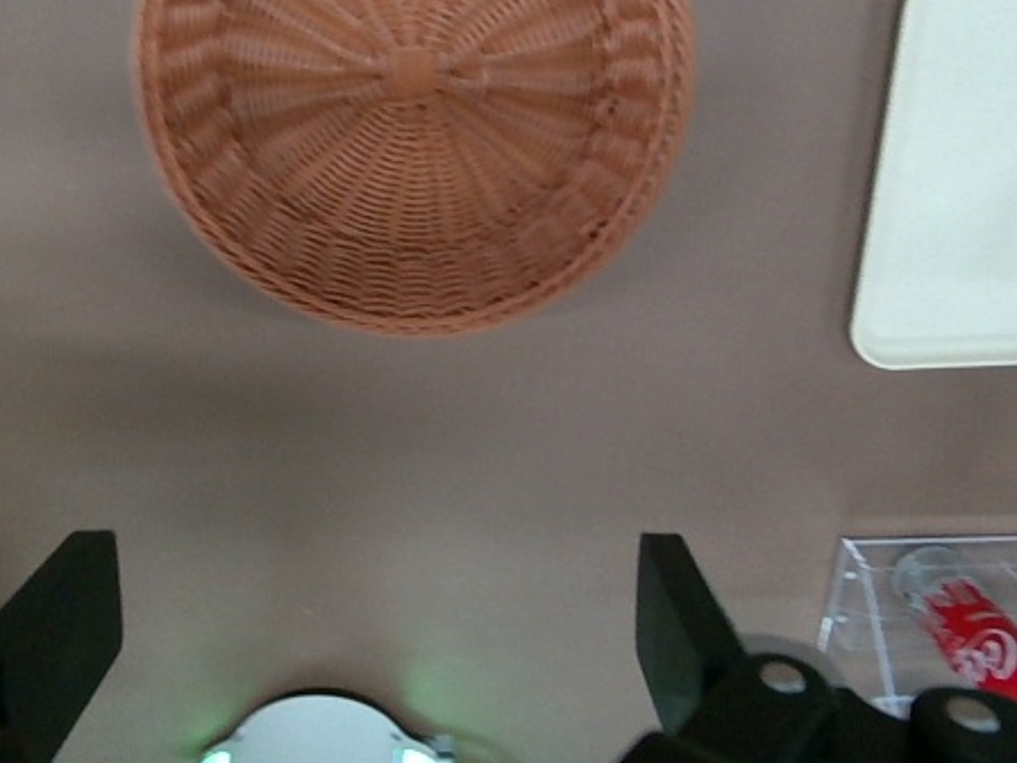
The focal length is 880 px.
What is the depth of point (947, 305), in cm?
57.9
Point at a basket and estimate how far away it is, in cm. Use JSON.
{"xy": [414, 48], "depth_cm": 49.8}
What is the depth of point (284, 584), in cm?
65.5
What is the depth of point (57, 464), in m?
0.611
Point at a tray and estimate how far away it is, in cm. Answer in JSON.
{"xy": [990, 210], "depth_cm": 55.4}
